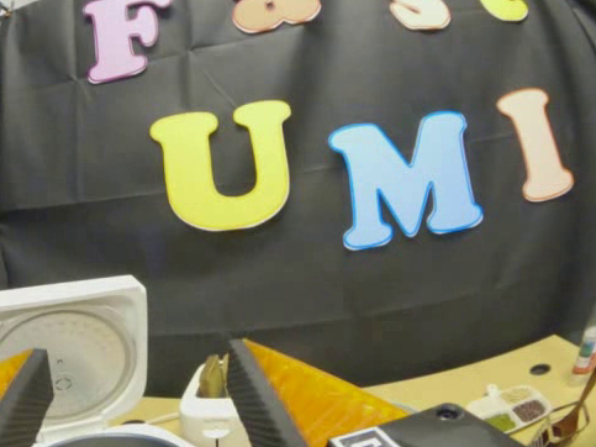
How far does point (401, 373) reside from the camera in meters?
0.904

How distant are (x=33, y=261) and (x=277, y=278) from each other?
2.155 feet

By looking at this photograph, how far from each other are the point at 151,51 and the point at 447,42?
2.751 ft

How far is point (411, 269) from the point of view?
906mm

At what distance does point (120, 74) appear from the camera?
0.935m

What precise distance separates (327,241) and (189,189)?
1.161 feet

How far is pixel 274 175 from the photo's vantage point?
0.902m

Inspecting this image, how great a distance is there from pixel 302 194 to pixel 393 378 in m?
0.565

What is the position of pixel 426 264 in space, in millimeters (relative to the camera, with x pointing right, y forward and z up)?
(314, 904, -113)

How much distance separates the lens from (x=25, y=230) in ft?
2.928

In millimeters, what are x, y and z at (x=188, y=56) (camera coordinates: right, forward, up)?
(-266, 937, 507)

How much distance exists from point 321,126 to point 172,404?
0.840 m

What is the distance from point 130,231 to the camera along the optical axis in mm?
903

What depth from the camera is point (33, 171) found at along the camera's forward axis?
905 millimetres

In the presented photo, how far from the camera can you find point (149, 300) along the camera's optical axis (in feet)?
2.983

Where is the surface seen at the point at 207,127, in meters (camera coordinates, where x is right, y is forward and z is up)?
(-0.211, 0.907, 0.262)

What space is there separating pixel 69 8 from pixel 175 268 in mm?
1022

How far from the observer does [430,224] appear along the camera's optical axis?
0.902m
